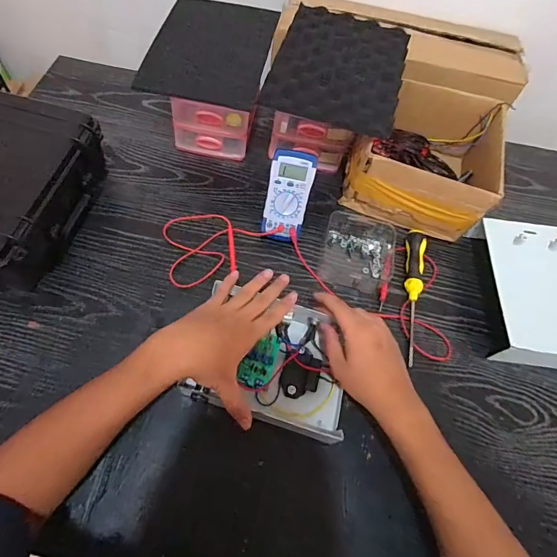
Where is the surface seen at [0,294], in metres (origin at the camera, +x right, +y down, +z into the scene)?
(-0.410, 0.022, 0.536)

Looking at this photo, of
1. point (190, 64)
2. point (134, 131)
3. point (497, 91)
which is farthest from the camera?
point (497, 91)

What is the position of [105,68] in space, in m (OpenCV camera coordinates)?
(-0.383, -0.466, 0.774)

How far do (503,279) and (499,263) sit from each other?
0.024m

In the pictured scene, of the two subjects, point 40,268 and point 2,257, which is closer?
point 2,257

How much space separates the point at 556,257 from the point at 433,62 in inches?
24.80

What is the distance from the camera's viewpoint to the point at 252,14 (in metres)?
0.573

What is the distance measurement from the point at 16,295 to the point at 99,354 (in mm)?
157

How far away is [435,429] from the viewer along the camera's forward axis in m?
0.468

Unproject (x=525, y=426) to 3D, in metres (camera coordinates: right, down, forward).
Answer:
(0.322, 0.190, 0.581)

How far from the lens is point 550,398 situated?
60.5 centimetres

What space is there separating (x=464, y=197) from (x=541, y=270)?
156 mm

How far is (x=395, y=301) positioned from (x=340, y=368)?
0.180 metres

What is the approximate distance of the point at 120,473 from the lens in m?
0.484

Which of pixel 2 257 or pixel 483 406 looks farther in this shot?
pixel 483 406

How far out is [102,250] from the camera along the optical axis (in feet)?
1.900

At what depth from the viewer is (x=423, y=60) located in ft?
3.225

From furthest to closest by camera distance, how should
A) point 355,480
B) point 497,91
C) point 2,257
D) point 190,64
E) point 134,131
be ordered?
point 497,91
point 134,131
point 190,64
point 355,480
point 2,257

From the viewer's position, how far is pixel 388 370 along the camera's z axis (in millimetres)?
466

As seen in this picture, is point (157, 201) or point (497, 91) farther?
point (497, 91)

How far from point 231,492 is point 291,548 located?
88 millimetres

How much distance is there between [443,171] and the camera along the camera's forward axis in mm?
719

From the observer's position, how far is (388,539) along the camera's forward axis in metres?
0.483
